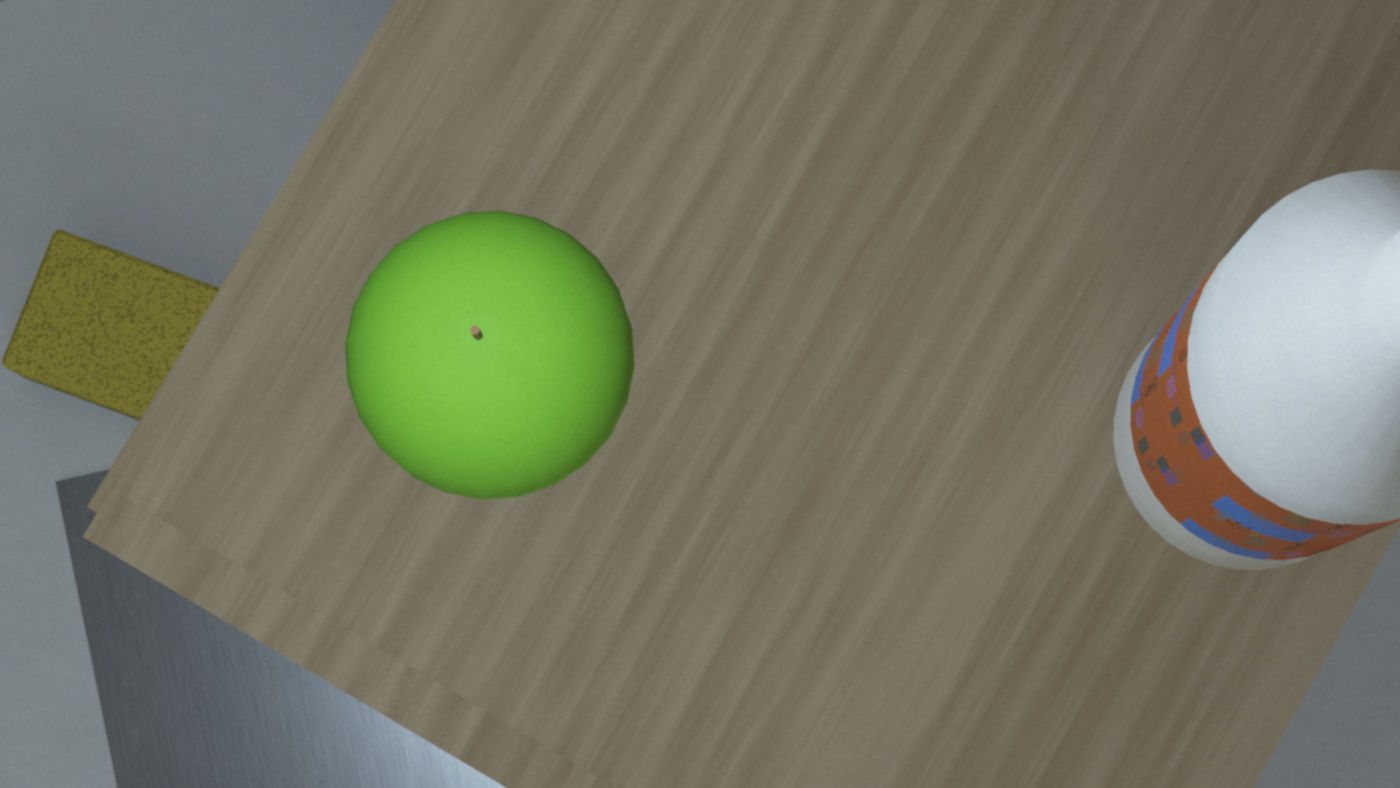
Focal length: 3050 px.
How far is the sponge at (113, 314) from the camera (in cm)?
130.4
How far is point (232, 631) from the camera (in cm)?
131.9
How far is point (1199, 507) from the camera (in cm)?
77.2
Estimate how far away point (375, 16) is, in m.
1.353
